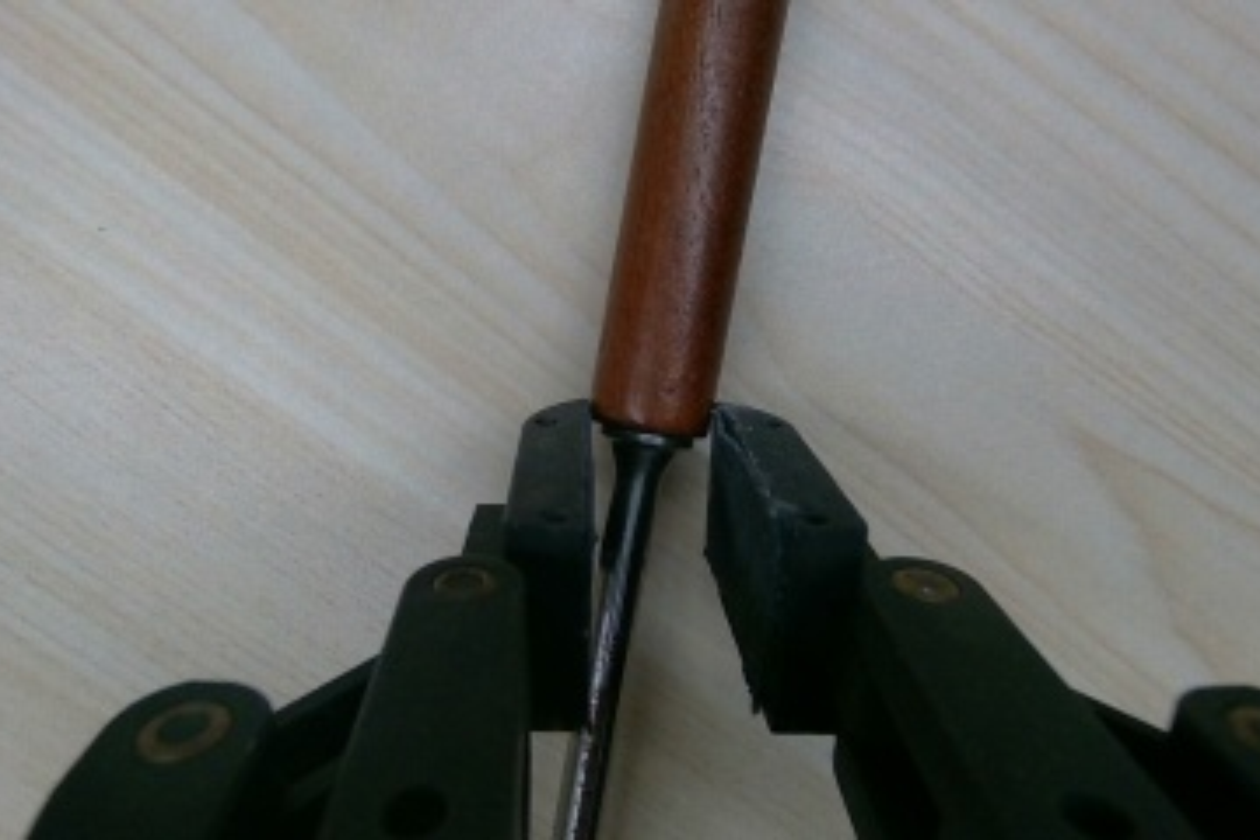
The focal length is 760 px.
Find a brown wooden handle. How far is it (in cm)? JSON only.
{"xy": [715, 61], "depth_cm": 8.6}
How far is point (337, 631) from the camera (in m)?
0.12
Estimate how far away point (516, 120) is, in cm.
12.0
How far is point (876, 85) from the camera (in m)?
0.12
